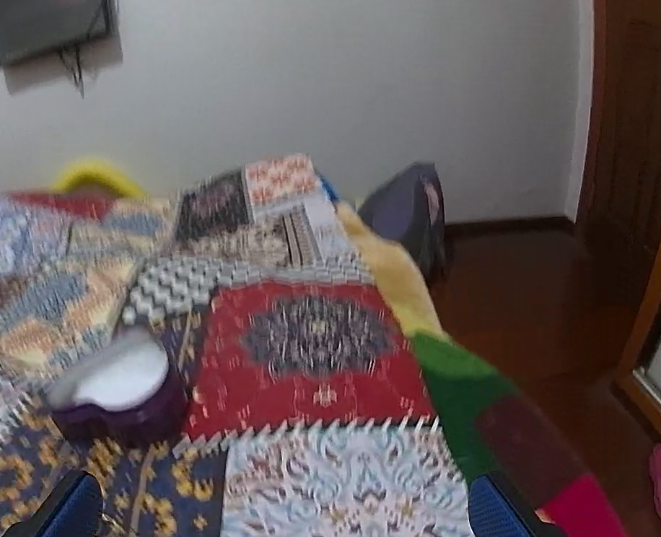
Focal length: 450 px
Need to know how much deeper the spot at pixel [570, 402] is than the spot at pixel [433, 393]. Answer in centimeters. -> 79 centimeters
Range to the spot at pixel [431, 224], in centimeters? -> 147 centimeters
Checking: how far is the spot at pixel [330, 353] from my camera right now, in centimeters? -> 31 centimeters
What's the z-distance of the spot at pixel [602, 133] from the camera, in centimeters? -> 163 centimeters
Distance, the spot at pixel [433, 393] to the spot at pixel [102, 89], in centimeters? -> 144 centimeters
Say how far the spot at pixel [172, 111] is from the spot at pixel [602, 133]. Answer in centimeters. -> 172 centimeters
From the camera, how far is the spot at pixel [102, 89], in centimeters? -> 125 centimeters
Give the depth of the spot at pixel [172, 111] relative to the camera. Answer in centimeters. -> 136 centimeters
